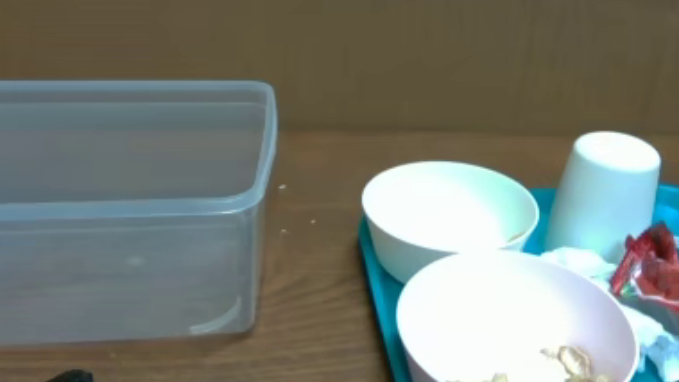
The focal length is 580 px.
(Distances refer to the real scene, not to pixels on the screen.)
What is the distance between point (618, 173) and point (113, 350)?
1.066ft

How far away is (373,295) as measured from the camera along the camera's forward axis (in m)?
0.361

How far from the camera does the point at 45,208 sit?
0.288 meters

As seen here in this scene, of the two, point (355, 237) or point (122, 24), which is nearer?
point (355, 237)

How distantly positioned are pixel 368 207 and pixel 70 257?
179 mm

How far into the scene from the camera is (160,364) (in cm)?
32.9

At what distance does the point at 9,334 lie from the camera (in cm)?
33.5

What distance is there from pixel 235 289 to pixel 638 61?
491 mm

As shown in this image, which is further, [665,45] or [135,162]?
[665,45]

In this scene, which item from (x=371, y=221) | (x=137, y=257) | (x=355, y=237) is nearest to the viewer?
(x=137, y=257)

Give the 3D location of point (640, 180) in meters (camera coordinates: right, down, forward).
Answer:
(0.195, -0.007, 0.363)

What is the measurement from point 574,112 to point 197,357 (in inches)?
18.59

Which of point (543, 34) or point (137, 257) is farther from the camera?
point (543, 34)

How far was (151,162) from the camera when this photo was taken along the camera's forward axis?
1.526 feet

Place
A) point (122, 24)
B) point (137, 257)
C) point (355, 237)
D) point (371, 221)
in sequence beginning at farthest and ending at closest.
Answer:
point (122, 24), point (355, 237), point (371, 221), point (137, 257)

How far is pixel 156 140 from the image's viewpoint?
0.456 meters

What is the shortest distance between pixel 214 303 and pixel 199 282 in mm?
20

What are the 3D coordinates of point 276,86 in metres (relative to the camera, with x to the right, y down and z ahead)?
(-0.063, -0.105, 0.599)

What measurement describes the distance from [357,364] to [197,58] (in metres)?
0.375

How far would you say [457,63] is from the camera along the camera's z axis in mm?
588

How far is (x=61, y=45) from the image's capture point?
579 mm

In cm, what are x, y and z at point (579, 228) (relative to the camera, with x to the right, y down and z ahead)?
(16.4, 2.6, 38.7)

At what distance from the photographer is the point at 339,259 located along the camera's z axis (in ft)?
1.362
